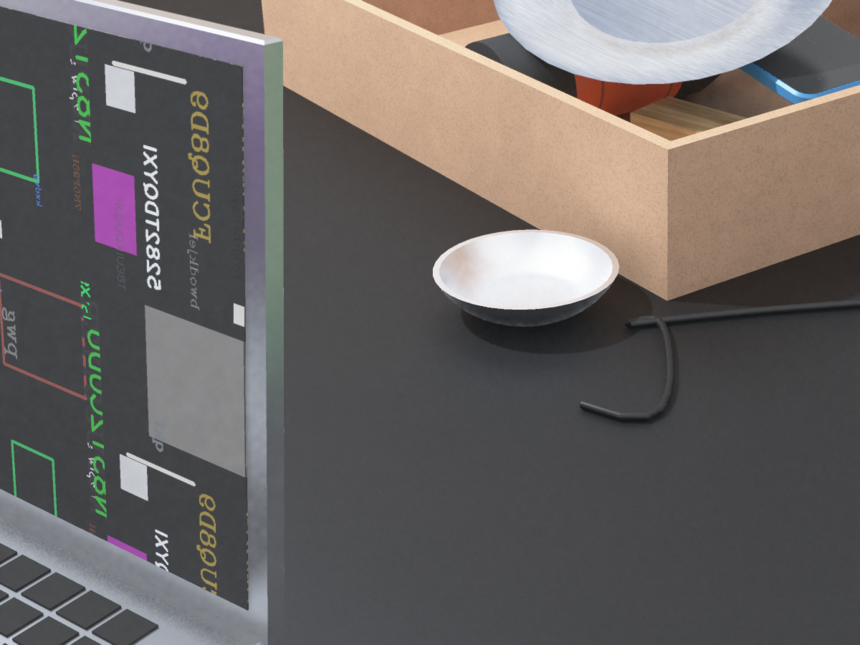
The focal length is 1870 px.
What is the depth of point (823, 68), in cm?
99.0
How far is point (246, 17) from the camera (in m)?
1.289
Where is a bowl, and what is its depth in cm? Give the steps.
Pixel: (526, 276)
Edge pixels: (434, 278), (614, 278)
Apparent span = 614 - 434 = 180 px
True span ≈ 8.2 cm
Distance from the camera = focal length × true span / apparent span = 1870 × 8.2 / 180 = 85.2 cm
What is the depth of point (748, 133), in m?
0.856
